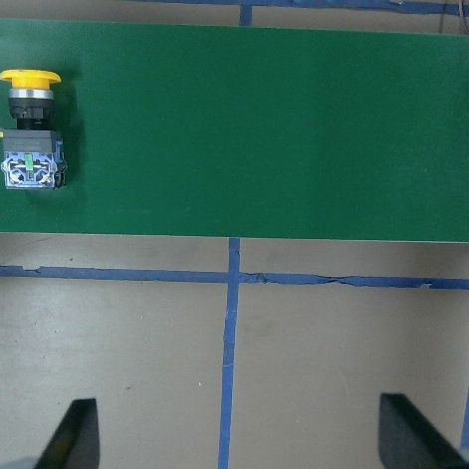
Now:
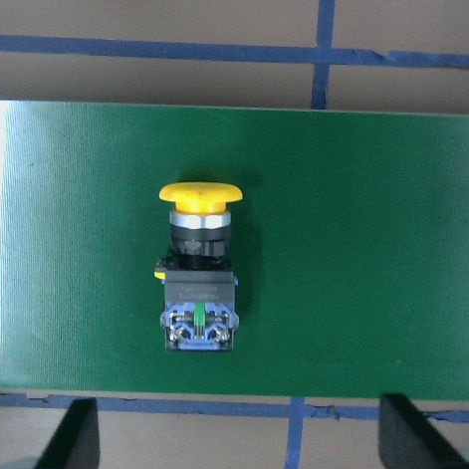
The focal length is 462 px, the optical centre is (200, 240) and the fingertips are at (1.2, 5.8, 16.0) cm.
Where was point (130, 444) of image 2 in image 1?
[106, 306]
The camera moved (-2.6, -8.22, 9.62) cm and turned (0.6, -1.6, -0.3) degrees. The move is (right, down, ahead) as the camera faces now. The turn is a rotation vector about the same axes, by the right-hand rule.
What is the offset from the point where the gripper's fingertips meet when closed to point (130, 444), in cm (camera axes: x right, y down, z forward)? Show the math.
In image 1: (106, 306)
Lens distortion: small
With the camera's turn undone = (106, 306) rotated by (-0.6, 1.6, 0.3) degrees = (119, 310)
Disparity in y = 310 - 444 = -134 px
Pixels from centre = 310 - 240 = 70 px
Depth = (focal length * move down - pixels from centre * move ahead) / disparity = (462 * (-8.22) - 70 * 9.62) / (-134) = (-3797.64 - 673.4) / (-134) = -4471.04 / (-134) = 33.4 cm
Right of the camera = (x - centre x) * depth / focal length = (130 - 200) * 33.4 / 462 = -5.1 cm
Down from the camera = (y - centre y) * depth / focal length = (444 - 240) * 33.4 / 462 = 14.7 cm
From the fingertips = (right, down, depth) - fingertips = (-5.1, 14.7, 33.4) - (1.2, 5.8, 16.0) = (-6.3, 8.9, 17.4) cm
Is that point where the fingertips would close? no
